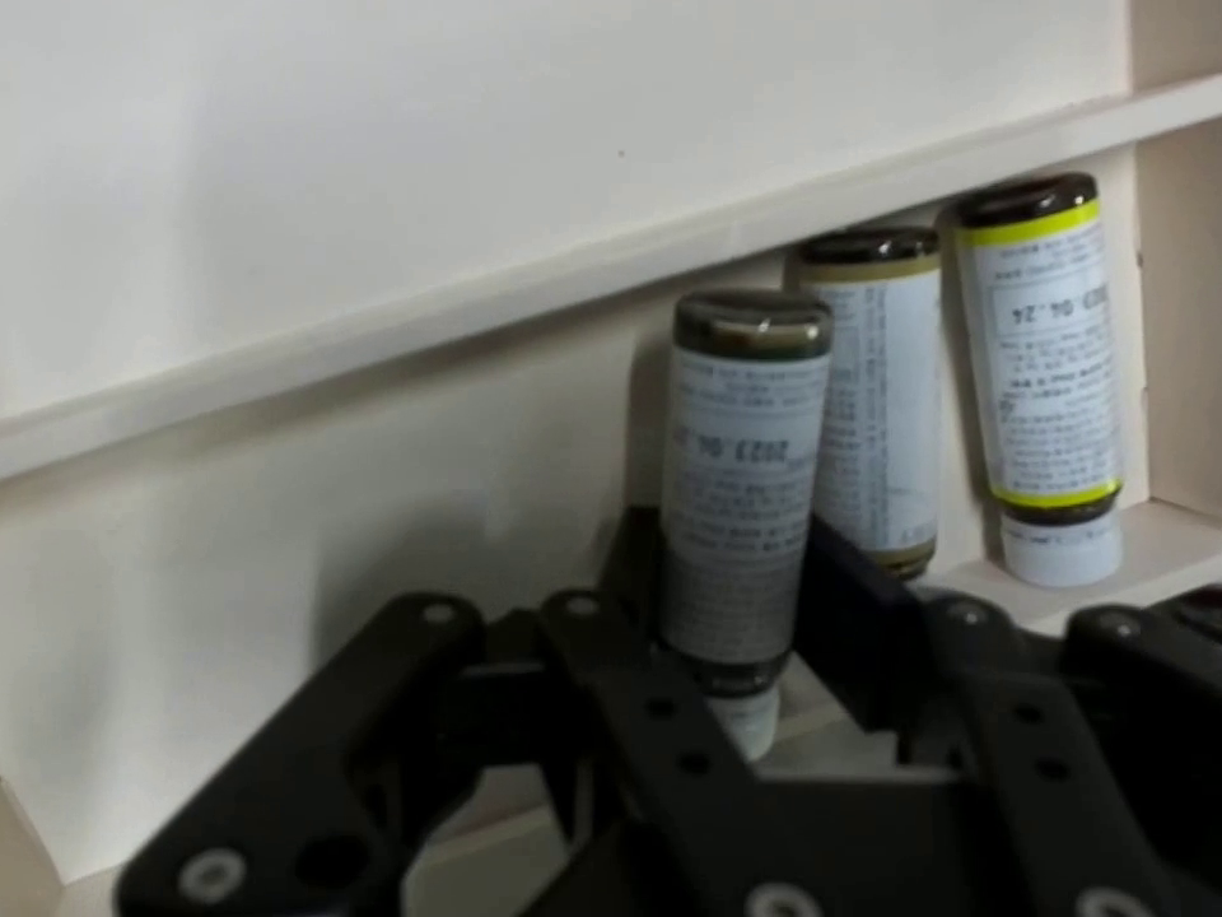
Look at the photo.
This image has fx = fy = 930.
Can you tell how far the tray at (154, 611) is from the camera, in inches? around 6.7 inches
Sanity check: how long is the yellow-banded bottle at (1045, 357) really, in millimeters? around 79 millimeters
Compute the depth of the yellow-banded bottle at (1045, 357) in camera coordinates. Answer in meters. around 0.169 meters
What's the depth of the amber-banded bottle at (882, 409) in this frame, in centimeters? around 16.4 centimeters
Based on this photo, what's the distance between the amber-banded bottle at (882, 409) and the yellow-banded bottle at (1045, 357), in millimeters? around 33 millimeters
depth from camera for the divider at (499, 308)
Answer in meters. around 0.144 meters
